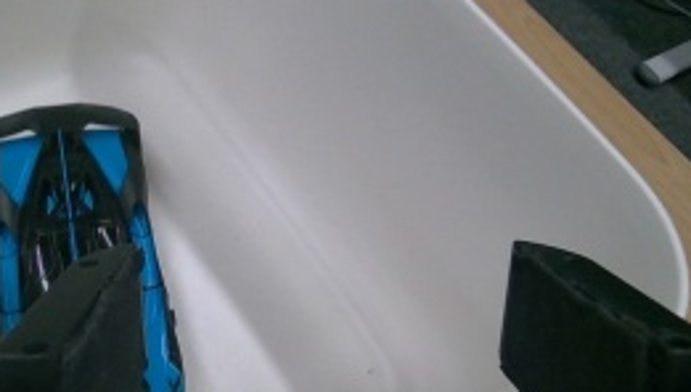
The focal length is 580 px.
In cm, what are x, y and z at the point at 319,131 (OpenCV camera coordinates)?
(-1.3, -3.0, 26.9)

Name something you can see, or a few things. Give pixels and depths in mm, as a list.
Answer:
- white bin (350,173): 264 mm

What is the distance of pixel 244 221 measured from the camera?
0.931 feet

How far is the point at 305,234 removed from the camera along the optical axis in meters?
0.287

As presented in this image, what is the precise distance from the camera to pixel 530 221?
204mm

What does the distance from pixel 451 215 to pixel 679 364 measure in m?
0.163

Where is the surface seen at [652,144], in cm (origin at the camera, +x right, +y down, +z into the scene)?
(20.1, -3.3, 41.1)

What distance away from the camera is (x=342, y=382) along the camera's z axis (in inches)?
10.09

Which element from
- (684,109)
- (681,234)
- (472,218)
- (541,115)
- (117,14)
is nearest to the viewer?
(541,115)

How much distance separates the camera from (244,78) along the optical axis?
28.6 centimetres

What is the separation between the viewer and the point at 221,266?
0.269 meters

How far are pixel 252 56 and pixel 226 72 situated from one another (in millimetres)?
21

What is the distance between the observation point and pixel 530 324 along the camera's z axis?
95 mm

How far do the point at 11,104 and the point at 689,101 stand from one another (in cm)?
173.0

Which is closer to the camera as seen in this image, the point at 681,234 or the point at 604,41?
the point at 681,234

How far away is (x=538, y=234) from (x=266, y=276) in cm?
12.7

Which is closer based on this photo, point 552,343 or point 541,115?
point 552,343

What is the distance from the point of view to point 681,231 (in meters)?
0.377
